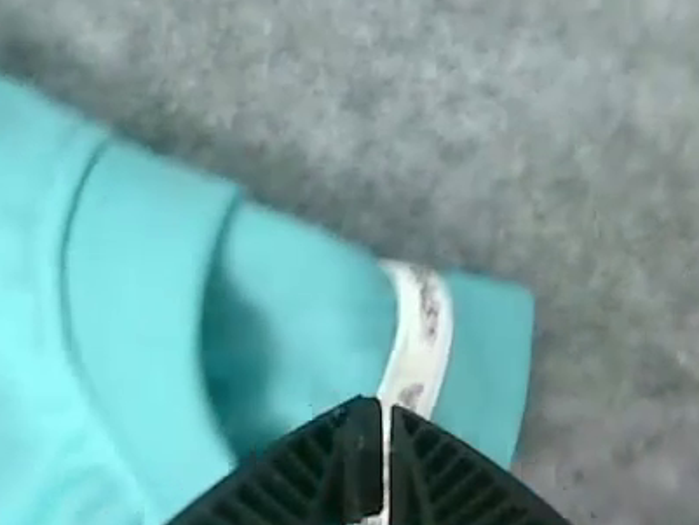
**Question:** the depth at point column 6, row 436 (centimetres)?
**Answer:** 14.6 centimetres

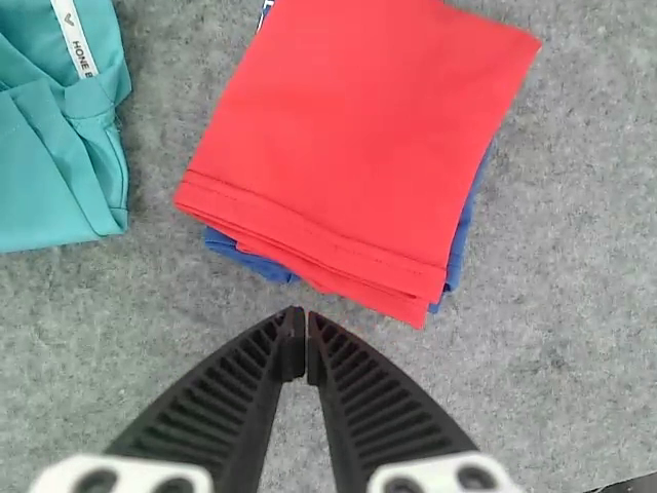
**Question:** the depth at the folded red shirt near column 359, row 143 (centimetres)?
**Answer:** 23.0 centimetres

